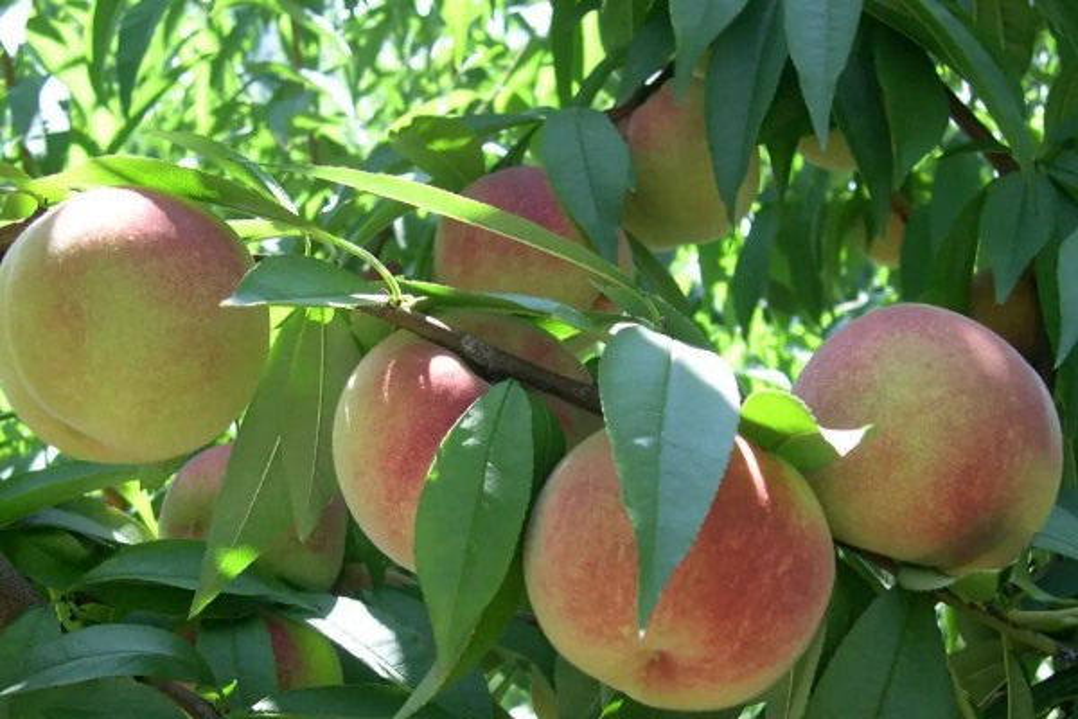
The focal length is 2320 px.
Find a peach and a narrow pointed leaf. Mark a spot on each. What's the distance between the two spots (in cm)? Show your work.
Peach: pixel (705, 594), depth: about 54.1 cm
Narrow pointed leaf: pixel (667, 443), depth: about 50.1 cm
Gap in the image plane: about 3.8 cm
Depth gap = 54.1 - 50.1 = 4.0 cm
Total distance = sqrt(gap in the image plane^2 + depth gap^2) = sqrt(3.8^2 + 4.0^2) = 5.5 cm
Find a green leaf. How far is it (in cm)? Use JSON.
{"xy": [469, 214], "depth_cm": 59.2}
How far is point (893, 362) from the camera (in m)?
0.595
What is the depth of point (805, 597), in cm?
55.5
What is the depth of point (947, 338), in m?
0.600
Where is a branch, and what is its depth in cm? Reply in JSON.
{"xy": [489, 356], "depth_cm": 60.7}
